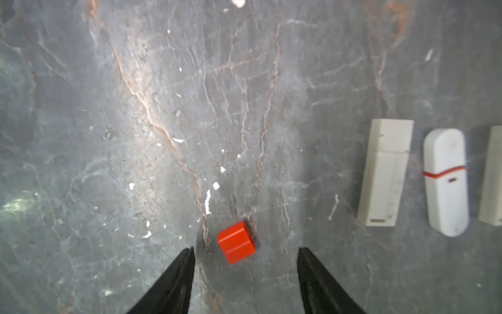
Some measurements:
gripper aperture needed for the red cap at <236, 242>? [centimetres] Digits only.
1.7
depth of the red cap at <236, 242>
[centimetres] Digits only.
9.6
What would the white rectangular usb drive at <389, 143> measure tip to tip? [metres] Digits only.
0.055
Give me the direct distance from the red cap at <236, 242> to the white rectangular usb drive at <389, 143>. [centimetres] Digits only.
9.6
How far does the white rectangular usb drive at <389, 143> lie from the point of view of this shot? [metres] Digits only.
0.092
